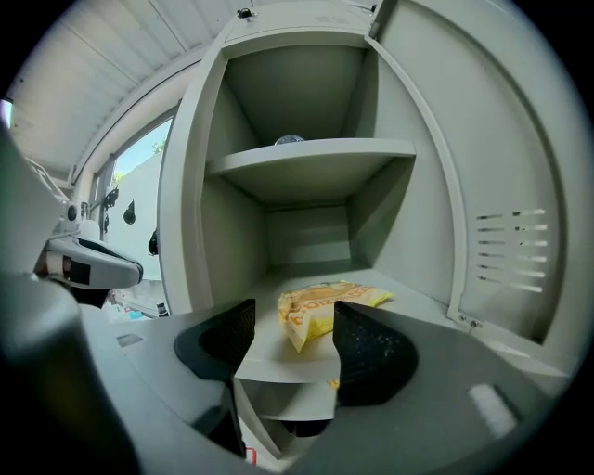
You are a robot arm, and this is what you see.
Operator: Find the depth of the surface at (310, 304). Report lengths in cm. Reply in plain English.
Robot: Around 13.2 cm.
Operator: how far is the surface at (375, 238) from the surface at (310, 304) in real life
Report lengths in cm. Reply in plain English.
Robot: 24.6 cm
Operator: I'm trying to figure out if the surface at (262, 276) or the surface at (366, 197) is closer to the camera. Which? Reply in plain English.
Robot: The surface at (366, 197) is in front.
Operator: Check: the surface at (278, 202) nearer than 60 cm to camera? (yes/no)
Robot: Yes.
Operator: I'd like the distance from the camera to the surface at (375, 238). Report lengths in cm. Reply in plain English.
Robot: 29.9 cm from the camera.
